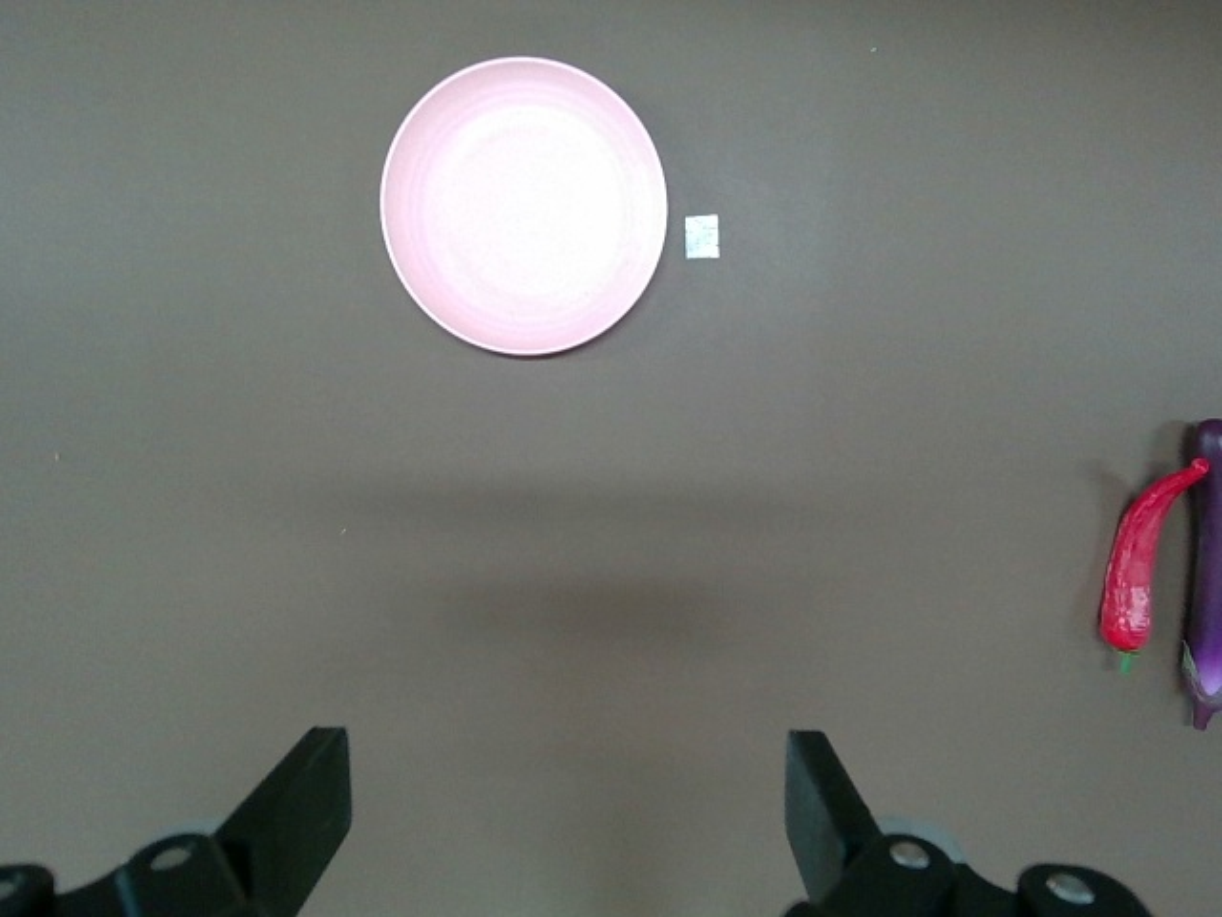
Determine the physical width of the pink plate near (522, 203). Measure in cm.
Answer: 19.8 cm
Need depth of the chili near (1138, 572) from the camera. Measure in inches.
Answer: 22.1 in
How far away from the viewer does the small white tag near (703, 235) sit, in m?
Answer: 0.537 m
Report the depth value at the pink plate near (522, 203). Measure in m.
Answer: 0.526 m
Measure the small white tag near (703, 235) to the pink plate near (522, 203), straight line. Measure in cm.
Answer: 13.2 cm
